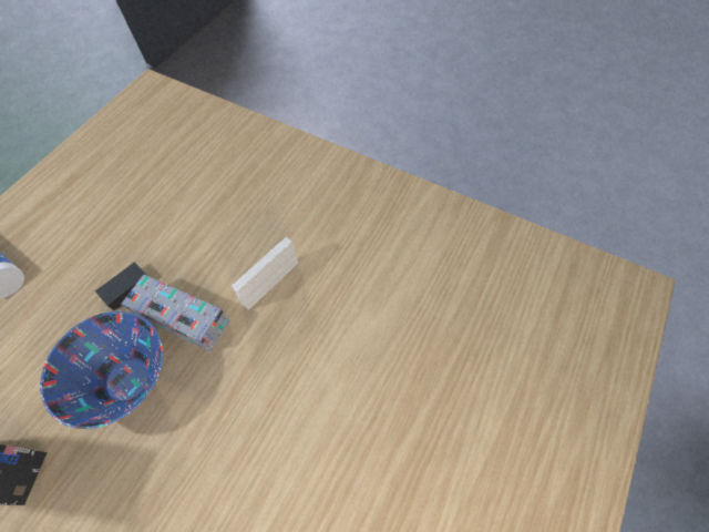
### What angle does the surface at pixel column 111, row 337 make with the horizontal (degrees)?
55

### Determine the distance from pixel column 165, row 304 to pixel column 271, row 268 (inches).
6

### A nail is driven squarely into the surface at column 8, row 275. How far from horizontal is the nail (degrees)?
0

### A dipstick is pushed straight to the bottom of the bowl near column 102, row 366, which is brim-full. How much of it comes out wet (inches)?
3

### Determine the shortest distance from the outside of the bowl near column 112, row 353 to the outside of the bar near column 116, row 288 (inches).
2

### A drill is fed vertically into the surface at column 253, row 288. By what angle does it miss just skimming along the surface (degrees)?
0

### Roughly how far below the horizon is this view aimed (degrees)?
61

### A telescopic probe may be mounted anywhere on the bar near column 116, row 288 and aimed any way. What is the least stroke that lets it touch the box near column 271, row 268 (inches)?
6

